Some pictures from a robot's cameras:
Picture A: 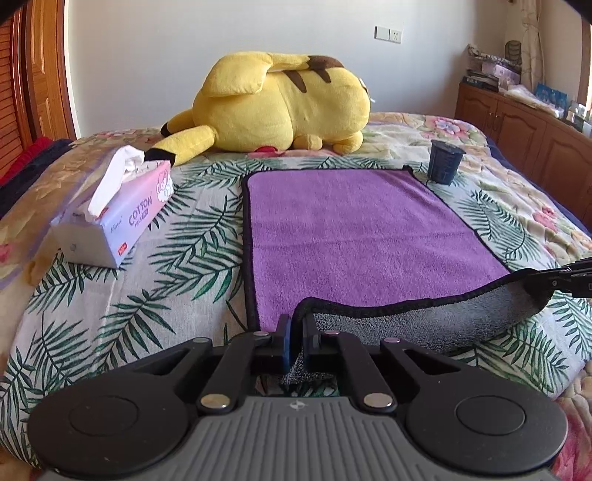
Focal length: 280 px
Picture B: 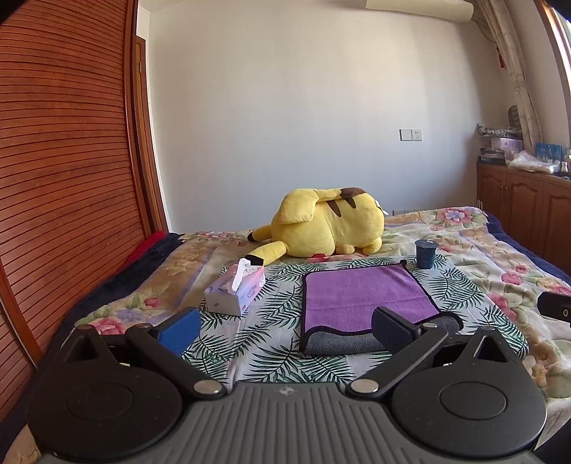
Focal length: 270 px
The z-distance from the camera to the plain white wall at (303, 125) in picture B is 1.639 metres.
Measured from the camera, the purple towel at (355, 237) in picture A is 0.274 metres away.
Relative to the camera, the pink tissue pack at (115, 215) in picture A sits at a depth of 0.213 metres.
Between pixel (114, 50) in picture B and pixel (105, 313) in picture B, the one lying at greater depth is pixel (114, 50) in picture B.
